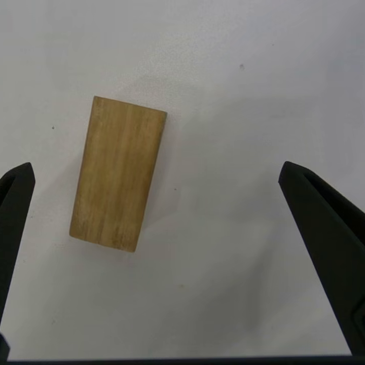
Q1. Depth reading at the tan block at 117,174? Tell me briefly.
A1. Roughly 0.130 m.

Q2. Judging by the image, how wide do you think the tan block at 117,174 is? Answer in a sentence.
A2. I'd say 0.029 m.

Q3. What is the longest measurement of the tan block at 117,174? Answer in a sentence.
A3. It measures roughly 0.058 m.

